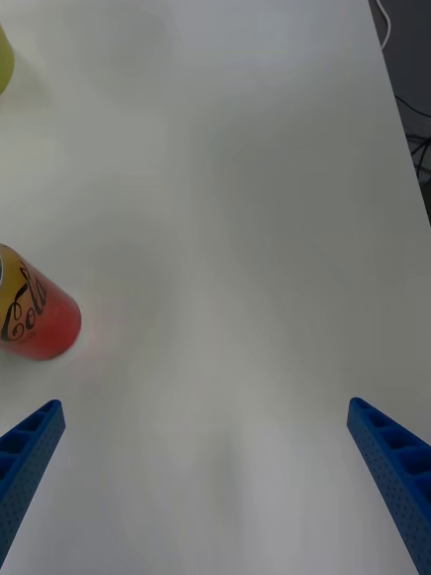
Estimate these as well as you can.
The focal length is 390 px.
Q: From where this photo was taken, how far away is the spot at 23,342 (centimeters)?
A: The depth is 27.8 centimeters.
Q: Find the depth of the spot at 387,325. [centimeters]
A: About 34.1 centimeters from the camera.
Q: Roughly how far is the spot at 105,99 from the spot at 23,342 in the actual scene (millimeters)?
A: approx 301 millimeters
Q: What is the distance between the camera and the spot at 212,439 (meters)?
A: Maybe 0.311 meters.
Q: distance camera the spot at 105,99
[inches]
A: Roughly 17.4 inches.
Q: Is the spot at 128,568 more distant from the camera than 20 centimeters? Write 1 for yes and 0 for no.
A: 1
